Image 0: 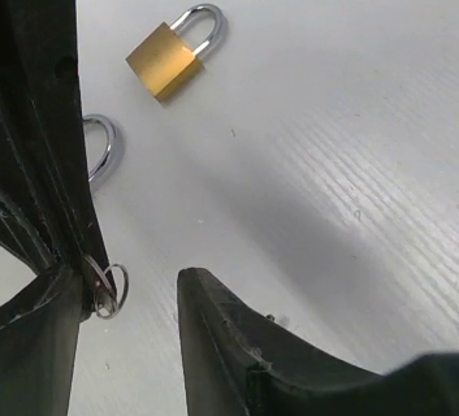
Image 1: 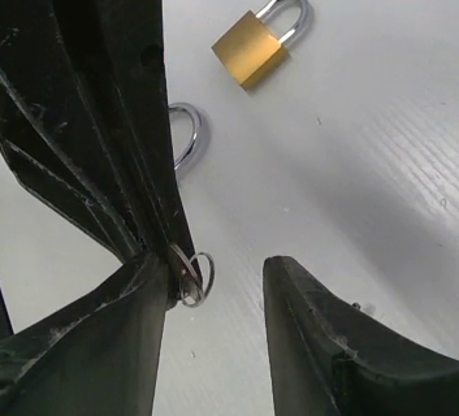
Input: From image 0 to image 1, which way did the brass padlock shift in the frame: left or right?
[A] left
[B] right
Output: B
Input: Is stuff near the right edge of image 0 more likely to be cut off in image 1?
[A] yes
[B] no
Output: A
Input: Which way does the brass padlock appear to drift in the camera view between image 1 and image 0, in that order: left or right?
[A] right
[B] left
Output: B
